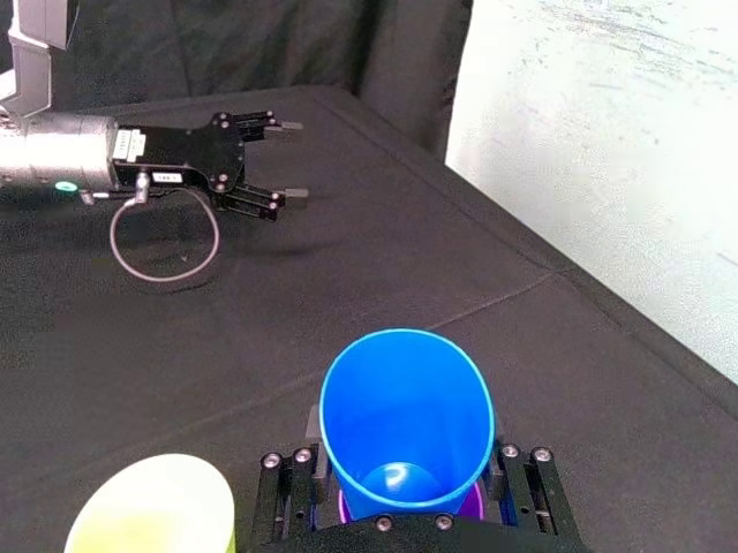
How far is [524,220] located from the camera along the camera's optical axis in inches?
34.73

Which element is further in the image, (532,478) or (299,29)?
(299,29)

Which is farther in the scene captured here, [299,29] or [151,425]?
[299,29]

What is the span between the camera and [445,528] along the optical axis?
117mm

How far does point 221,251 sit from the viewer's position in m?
0.446

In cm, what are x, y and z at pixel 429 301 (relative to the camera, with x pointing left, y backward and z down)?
(-5.1, -41.6, 1.6)

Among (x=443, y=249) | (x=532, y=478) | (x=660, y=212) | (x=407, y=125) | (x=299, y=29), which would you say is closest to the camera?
(x=532, y=478)

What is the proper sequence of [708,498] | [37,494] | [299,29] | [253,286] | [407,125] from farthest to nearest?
[407,125], [299,29], [253,286], [708,498], [37,494]

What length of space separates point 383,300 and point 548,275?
17.3 centimetres

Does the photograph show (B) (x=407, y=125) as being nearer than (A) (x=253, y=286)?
No

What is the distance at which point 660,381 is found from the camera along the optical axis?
0.363 m

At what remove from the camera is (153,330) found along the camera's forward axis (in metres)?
0.366

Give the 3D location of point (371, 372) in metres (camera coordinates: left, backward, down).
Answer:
(0.001, -0.180, 0.035)

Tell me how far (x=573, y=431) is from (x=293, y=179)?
1.362 ft

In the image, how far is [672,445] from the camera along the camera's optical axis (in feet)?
1.051

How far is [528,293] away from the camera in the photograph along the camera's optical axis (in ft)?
1.423

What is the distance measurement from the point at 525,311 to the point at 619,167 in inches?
15.91

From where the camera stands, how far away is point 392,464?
210 mm

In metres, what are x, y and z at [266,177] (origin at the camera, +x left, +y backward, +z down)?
(0.131, -0.558, -0.130)

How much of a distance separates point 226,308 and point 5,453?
173 mm

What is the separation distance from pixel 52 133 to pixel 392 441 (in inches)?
12.64

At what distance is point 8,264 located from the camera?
41.1cm

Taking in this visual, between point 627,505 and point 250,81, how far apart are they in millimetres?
771
